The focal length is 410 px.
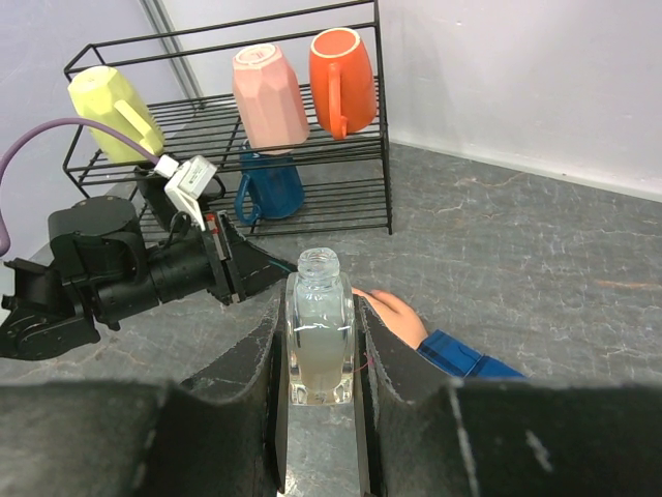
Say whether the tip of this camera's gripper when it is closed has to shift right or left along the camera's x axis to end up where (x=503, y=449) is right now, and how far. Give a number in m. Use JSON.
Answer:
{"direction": "right", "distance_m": 0.020}

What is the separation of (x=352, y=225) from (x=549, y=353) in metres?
0.308

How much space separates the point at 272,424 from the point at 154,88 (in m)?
0.967

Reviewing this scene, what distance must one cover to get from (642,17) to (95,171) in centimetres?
80.3

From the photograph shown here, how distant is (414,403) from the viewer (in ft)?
0.207

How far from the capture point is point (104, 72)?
1.639 ft

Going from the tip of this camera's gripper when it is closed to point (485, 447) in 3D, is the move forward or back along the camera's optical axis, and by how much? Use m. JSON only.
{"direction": "back", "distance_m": 0.104}

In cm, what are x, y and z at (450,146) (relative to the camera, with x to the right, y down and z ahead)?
(20.6, -17.5, 68.5)

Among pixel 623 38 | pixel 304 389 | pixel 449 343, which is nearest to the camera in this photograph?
pixel 304 389

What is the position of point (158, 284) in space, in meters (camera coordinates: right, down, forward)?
(-0.166, 0.034, 0.392)

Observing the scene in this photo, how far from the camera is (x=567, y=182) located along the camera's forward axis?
1.945 ft

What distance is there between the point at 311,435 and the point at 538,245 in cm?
37.3

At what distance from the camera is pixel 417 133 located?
70.7 cm

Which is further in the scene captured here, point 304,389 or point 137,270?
point 137,270

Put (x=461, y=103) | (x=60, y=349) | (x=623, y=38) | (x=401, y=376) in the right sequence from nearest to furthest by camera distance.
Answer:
(x=401, y=376), (x=60, y=349), (x=623, y=38), (x=461, y=103)

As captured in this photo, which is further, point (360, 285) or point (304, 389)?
point (360, 285)

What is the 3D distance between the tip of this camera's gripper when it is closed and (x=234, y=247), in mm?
299

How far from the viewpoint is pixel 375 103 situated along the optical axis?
0.522 metres

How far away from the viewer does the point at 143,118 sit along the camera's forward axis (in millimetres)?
527

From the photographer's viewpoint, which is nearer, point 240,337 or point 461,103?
point 240,337

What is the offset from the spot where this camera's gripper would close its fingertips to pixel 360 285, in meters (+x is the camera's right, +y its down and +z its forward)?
(0.044, 0.027, 0.393)

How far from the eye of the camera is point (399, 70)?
64.8cm

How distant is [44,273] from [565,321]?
0.543 metres

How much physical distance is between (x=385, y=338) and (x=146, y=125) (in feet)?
1.659

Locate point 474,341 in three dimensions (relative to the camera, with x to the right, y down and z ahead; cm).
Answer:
(16.8, 10.6, 46.7)

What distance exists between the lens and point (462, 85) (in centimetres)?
60.9

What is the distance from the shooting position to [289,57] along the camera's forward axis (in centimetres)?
74.3
